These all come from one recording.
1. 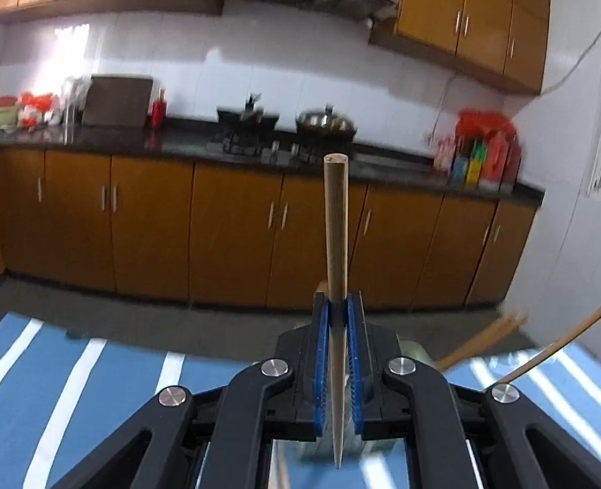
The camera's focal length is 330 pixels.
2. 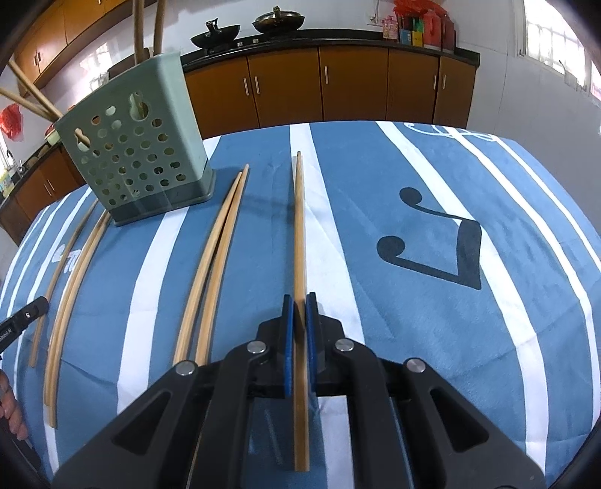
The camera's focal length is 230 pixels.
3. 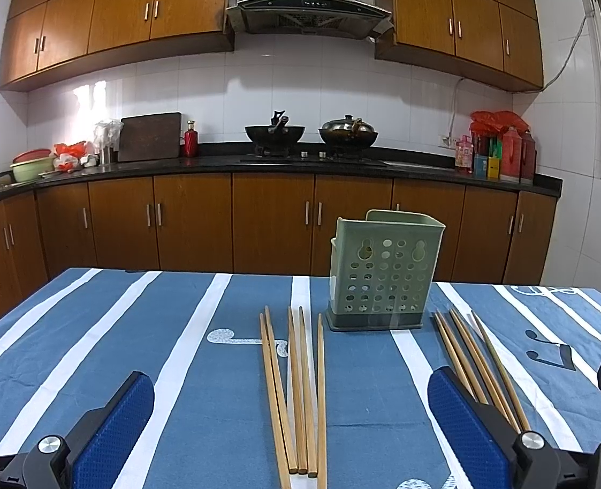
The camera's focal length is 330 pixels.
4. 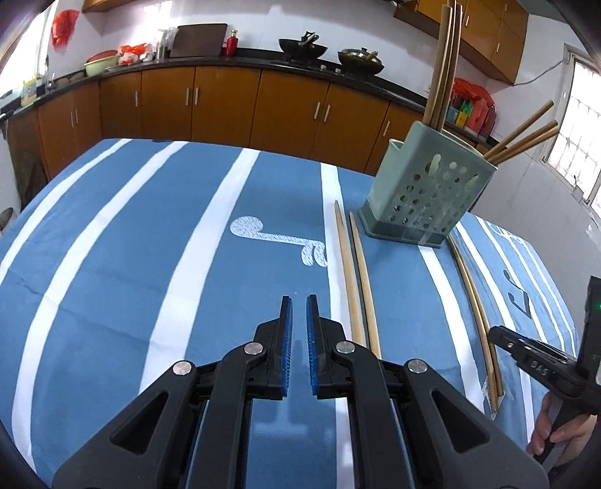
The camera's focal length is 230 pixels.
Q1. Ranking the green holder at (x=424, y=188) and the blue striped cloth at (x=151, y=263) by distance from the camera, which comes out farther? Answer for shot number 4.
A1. green holder

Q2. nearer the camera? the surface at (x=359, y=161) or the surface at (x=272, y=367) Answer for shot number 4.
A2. surface at (x=272, y=367)

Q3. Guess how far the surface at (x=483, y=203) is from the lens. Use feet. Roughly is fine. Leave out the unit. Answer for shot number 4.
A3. 5

